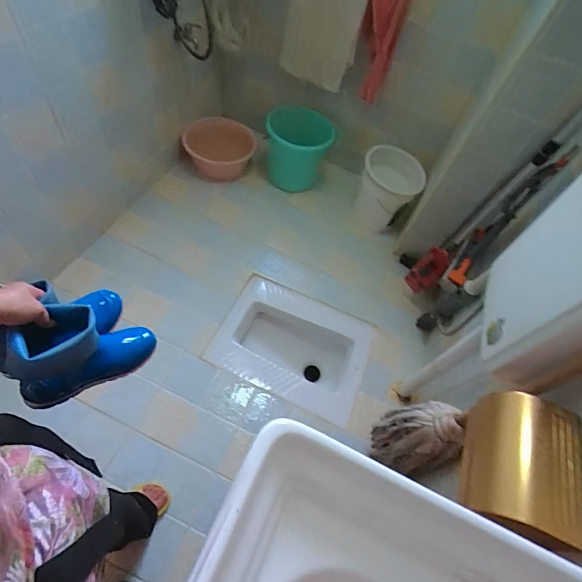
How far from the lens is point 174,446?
109.6 centimetres

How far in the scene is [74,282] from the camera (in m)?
1.29

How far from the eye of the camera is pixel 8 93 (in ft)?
2.75

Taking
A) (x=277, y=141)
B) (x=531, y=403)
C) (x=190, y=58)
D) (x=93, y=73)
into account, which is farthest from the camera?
(x=277, y=141)

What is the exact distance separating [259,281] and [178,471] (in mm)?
766

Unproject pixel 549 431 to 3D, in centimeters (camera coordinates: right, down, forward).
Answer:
(41.6, 22.6, 55.5)

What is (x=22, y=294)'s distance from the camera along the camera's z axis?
48.1cm

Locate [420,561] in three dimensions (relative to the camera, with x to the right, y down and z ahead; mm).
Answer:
(132, 276, 351)

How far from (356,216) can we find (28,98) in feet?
4.50

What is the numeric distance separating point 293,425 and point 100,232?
131.8 cm

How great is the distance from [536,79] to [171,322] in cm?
143.3

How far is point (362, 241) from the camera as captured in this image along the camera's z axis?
5.784ft

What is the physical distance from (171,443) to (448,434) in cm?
81.9

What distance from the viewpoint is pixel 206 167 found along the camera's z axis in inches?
64.47

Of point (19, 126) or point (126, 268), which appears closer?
point (19, 126)

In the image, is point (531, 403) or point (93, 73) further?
point (93, 73)

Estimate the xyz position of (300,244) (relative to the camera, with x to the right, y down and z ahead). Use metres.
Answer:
(0.049, -0.236, 1.736)

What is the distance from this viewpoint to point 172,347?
1.26 m

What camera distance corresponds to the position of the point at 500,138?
3.941ft

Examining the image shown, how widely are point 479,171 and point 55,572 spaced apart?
1551mm

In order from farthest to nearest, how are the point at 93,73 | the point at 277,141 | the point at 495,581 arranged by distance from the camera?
1. the point at 277,141
2. the point at 93,73
3. the point at 495,581

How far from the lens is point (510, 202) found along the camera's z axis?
1.07 m

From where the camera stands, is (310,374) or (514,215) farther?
(310,374)
